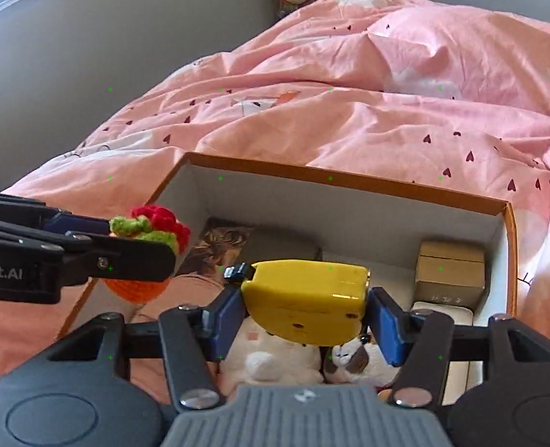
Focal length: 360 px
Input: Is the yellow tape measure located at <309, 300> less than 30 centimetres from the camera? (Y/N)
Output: Y
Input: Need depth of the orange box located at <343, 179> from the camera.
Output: The z-distance from the camera to the orange box located at <343, 179> is 29.2 centimetres.
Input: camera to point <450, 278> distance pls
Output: The estimated depth of point <450, 278> from the camera is 26.8 centimetres.
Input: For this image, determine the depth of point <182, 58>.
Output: The image puts point <182, 58> at a depth of 156.1 centimetres.
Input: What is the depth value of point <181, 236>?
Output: From the look of it, point <181, 236> is 18.4 centimetres from the camera.
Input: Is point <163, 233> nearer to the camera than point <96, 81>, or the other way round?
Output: Looking at point <96, 81> and point <163, 233>, what sits nearer the lens is point <163, 233>.
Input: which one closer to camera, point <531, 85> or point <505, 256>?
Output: Of point <531, 85> and point <505, 256>, the one in front from the camera's view is point <505, 256>.
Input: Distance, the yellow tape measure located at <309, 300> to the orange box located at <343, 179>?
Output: distance from the yellow tape measure located at <309, 300> to the orange box located at <343, 179> is roughly 18.1 centimetres
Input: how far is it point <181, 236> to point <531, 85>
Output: The distance separating point <181, 236> and point <531, 85> is roughly 54.7 centimetres.
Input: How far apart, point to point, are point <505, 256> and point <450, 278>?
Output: The real-world distance between point <505, 256> and point <450, 278> is approximately 5.0 centimetres.
